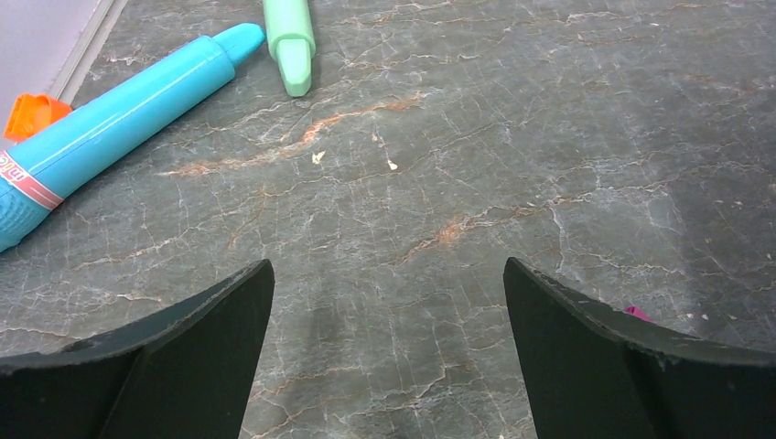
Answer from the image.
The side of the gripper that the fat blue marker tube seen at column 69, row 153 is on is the left.
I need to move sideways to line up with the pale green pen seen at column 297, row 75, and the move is 59 mm left.
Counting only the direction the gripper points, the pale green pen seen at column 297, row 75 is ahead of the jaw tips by 154 mm.
